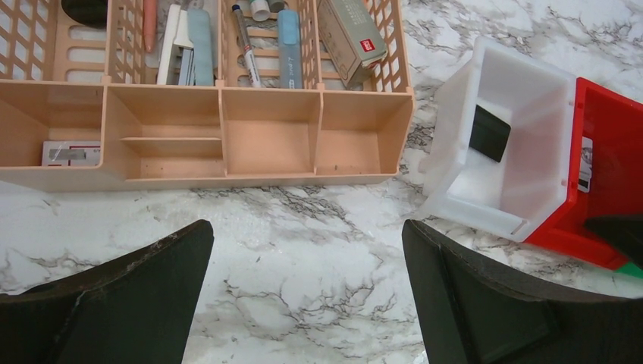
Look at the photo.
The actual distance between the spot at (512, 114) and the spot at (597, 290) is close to 23.6 cm.
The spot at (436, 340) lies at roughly 10.9 cm from the camera.
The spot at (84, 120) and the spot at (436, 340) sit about 33.5 cm from each other.
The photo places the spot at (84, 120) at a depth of 29.5 cm.
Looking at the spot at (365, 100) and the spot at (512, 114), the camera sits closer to the spot at (365, 100).
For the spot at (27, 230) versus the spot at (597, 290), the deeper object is the spot at (597, 290).
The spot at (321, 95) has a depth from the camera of 26.8 cm.
